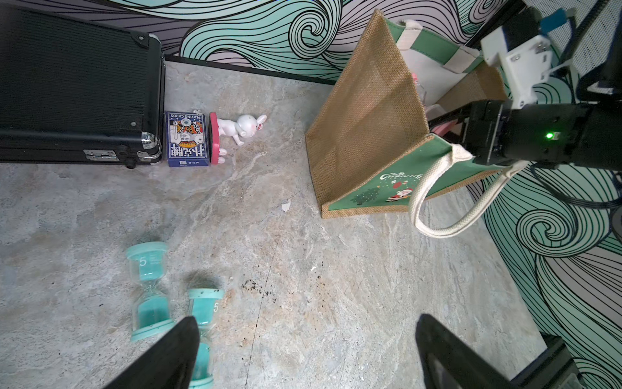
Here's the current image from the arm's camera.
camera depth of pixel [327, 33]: 50.6 centimetres
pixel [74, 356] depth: 23.7 centimetres
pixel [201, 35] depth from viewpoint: 43.6 centimetres
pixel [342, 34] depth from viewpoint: 51.9 centimetres
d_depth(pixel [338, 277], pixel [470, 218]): 6.8 centimetres
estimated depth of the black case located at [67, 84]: 28.1 centimetres
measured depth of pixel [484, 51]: 26.3 centimetres
